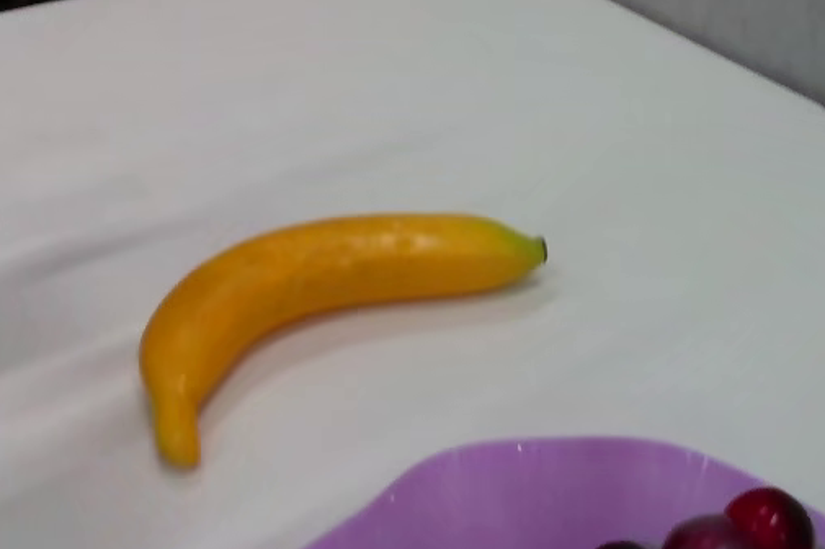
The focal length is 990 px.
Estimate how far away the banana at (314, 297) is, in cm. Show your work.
Actual span ≈ 15.4 cm
Opposite edges: (148, 393), (457, 216)
Span in the image = √((457 - 148)² + (393 - 216)²) = 356 px
Distance from the camera = focal length · actual span / span in the image = 990 · 15.4 / 356 = 42.8 cm
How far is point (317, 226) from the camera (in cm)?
44.9
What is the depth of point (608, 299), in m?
0.476
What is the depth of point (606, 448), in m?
0.336
